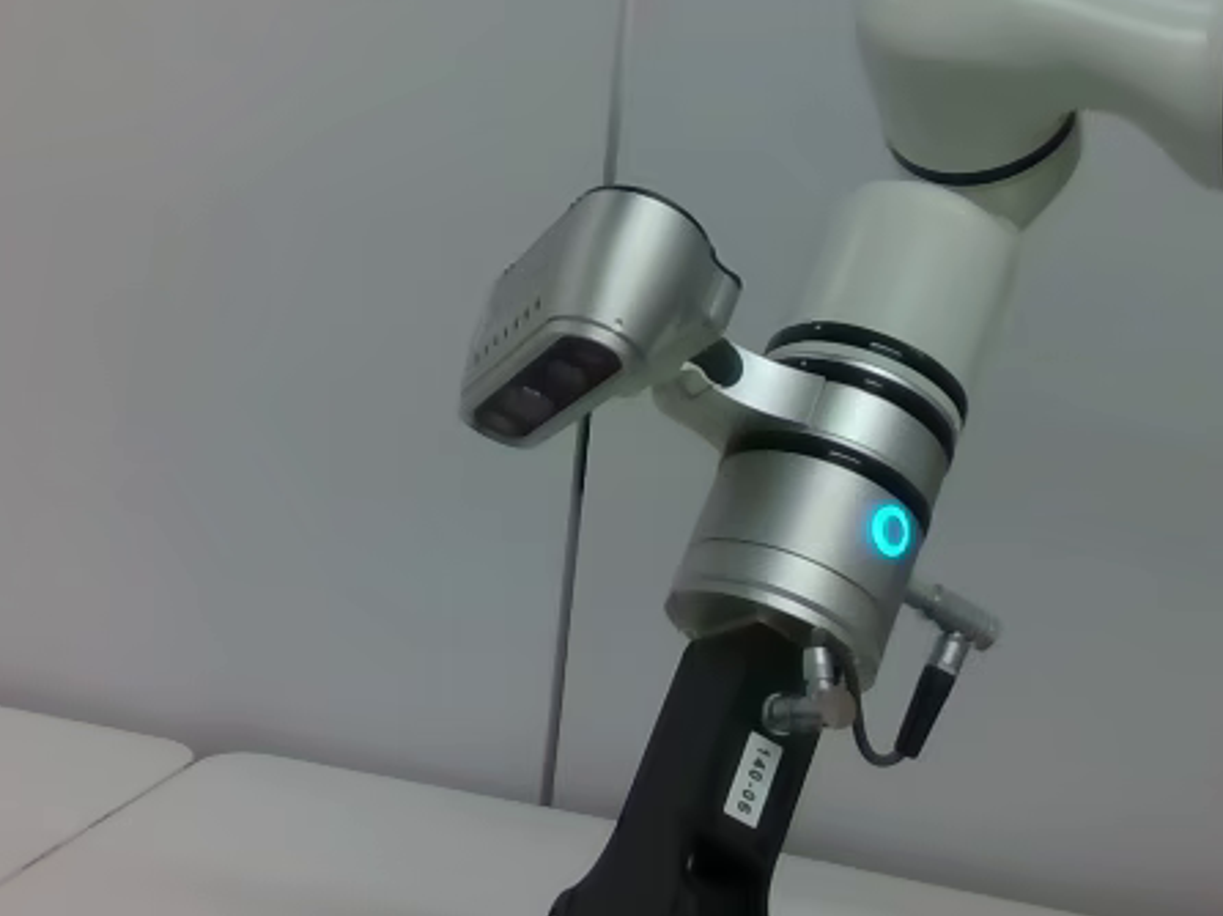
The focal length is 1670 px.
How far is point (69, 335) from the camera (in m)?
0.918
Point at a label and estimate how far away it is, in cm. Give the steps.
Location: (752, 785)
Edges: (739, 820), (767, 742)
Apparent span = √((767 − 739)² + (820 − 742)²) = 83 px
Actual span ≈ 2.3 cm
Distance = focal length × actual span ÷ apparent span = 1670 × 2.3 ÷ 83 = 46.3 cm
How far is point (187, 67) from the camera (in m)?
0.888
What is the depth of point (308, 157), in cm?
87.3
